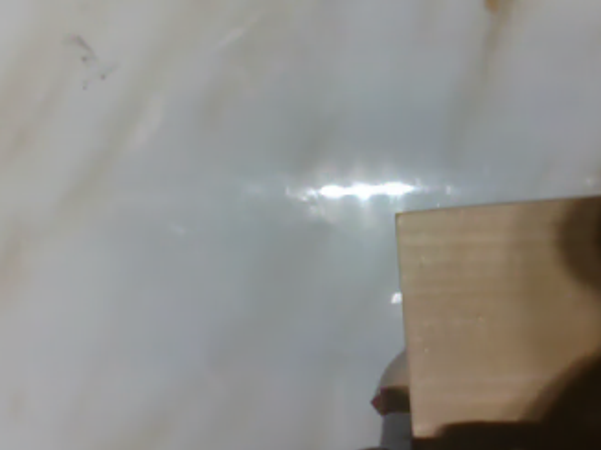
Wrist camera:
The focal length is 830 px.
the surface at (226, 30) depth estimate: 0.321 m.
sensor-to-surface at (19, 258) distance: 0.337 m.
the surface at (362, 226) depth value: 0.311 m.
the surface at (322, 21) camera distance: 0.314 m.
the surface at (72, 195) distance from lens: 0.333 m.
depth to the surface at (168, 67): 0.326 m.
